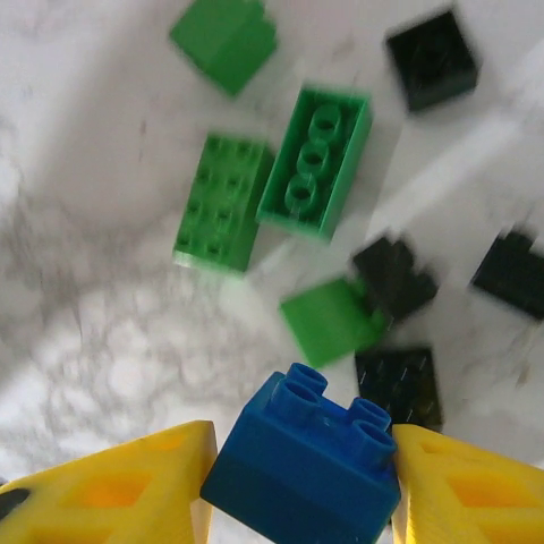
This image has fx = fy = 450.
Measured across, the green cube seen at 317,159 comes to 3.5 cm.
Comparing how far the blue lego seen at 303,470 and the green cube seen at 317,159 are from the camera, the nearer is the blue lego.
Along its longest axis, the green cube seen at 317,159 measures 6.5 cm.
